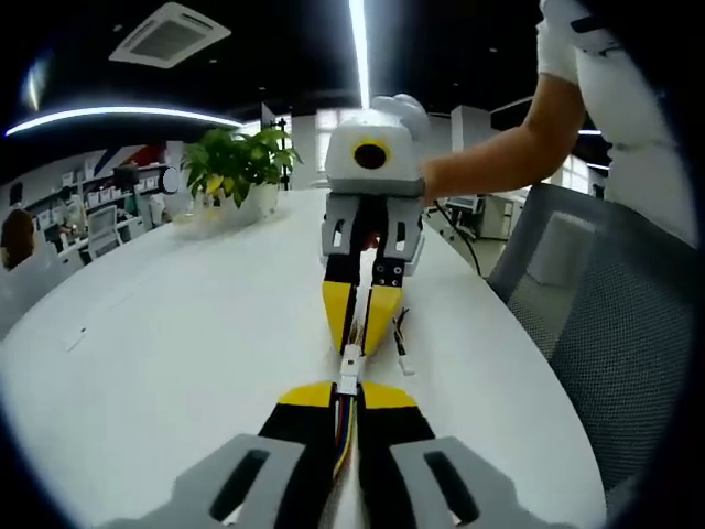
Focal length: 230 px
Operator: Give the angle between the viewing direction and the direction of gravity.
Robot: ~66°
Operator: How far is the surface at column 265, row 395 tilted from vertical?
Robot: ~90°
